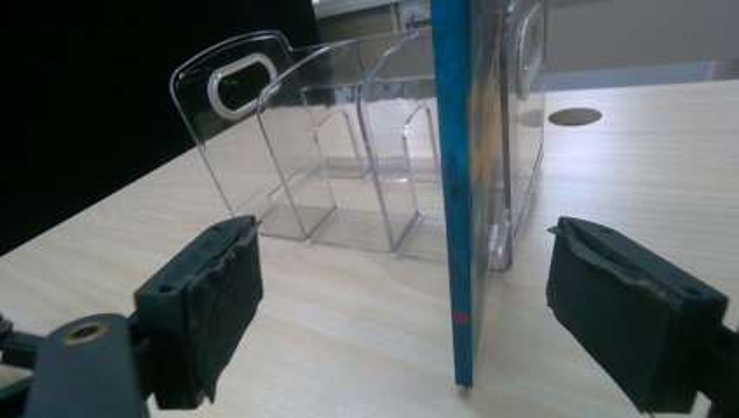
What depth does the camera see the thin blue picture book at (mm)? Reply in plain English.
The camera's distance to the thin blue picture book comes out to 120 mm.
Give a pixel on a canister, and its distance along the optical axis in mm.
No canister in view, so I can't say.
